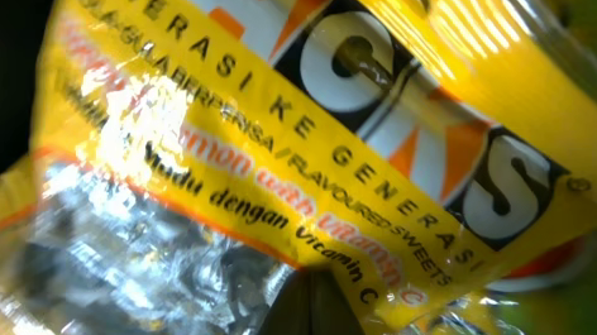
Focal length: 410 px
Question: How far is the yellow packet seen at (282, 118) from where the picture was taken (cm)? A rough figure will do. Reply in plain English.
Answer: The camera is separated from the yellow packet seen at (282, 118) by 8 centimetres.

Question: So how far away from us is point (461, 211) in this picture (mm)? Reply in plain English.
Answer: Looking through the camera, point (461, 211) is about 81 millimetres away.

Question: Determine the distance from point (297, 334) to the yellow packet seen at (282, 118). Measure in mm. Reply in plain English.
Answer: The distance from point (297, 334) to the yellow packet seen at (282, 118) is 40 millimetres.

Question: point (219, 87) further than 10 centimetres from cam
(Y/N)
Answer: N

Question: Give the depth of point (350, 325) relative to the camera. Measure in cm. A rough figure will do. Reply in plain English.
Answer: The distance between the lens and point (350, 325) is 7 centimetres.

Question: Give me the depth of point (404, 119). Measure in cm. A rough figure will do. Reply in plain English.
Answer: Point (404, 119) is at a depth of 8 centimetres.

